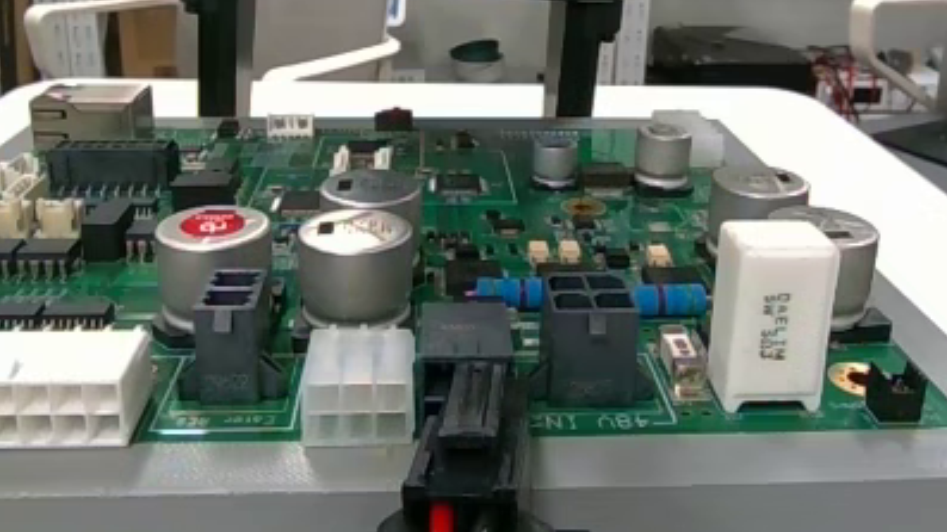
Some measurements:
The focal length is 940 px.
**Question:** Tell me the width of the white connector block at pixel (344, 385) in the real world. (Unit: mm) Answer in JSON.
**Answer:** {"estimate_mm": 15}

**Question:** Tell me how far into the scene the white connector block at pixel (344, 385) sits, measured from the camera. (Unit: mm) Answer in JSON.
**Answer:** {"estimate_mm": 122}

